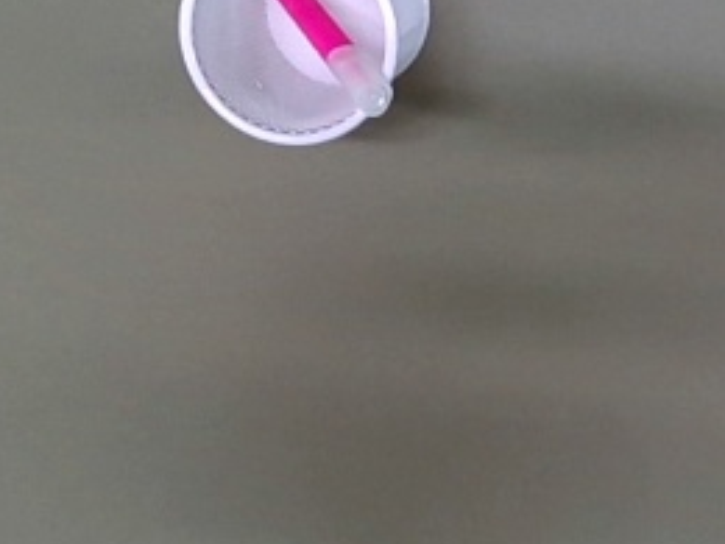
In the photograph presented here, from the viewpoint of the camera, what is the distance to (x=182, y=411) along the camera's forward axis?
624 millimetres

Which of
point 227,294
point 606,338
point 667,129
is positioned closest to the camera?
point 667,129

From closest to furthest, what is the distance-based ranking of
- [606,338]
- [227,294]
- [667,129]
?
[667,129]
[606,338]
[227,294]

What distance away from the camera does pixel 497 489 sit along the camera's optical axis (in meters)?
0.60

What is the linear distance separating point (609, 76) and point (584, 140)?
0.03 meters

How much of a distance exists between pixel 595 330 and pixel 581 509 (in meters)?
0.11

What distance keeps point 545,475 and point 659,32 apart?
25.0cm

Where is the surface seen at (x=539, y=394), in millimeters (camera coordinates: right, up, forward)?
(95, -65, 574)

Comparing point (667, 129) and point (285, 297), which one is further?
point (285, 297)

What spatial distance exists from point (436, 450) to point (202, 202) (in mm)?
184

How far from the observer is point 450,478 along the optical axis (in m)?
0.61

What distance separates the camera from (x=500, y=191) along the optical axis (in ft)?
1.75

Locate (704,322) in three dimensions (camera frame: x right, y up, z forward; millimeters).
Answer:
(174, -26, 537)

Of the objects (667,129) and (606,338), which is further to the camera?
(606,338)

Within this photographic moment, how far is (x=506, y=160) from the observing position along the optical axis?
0.53 metres

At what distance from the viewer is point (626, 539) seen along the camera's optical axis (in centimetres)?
59.7

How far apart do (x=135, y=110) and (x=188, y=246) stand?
76mm

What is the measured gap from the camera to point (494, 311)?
56.1cm

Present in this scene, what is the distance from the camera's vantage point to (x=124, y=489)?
0.66 m

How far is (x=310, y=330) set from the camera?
0.59 metres

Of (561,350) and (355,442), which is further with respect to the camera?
(355,442)

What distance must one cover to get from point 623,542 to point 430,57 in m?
0.29

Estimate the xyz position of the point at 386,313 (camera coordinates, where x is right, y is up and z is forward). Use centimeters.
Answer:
(1.4, -2.2, 57.4)
